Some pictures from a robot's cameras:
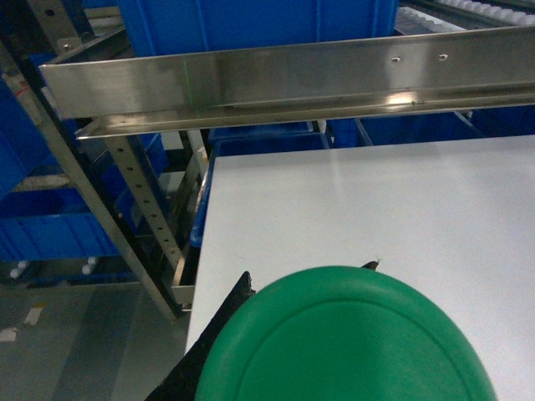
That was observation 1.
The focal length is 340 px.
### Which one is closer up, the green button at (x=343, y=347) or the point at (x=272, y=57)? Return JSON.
{"estimate": "green button at (x=343, y=347)"}

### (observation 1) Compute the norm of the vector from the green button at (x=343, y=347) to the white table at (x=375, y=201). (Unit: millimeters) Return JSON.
{"estimate_mm": 428}

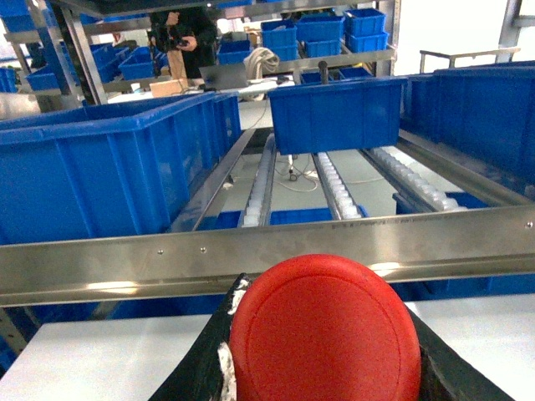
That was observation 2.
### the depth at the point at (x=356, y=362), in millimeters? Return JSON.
{"estimate_mm": 65}

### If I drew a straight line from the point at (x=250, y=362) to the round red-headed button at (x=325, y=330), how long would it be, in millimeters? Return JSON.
{"estimate_mm": 17}

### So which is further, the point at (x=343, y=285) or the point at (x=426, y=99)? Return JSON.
{"estimate": "point at (x=426, y=99)"}

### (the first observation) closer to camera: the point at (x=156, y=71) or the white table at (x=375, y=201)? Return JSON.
{"estimate": "point at (x=156, y=71)"}

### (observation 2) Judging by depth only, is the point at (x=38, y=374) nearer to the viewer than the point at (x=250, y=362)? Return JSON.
{"estimate": false}

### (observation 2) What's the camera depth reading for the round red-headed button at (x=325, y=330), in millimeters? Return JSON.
{"estimate_mm": 67}

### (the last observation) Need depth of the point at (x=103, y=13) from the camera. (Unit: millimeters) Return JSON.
{"estimate_mm": 1005}

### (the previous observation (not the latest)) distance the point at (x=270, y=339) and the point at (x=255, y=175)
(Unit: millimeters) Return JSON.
{"estimate_mm": 467}

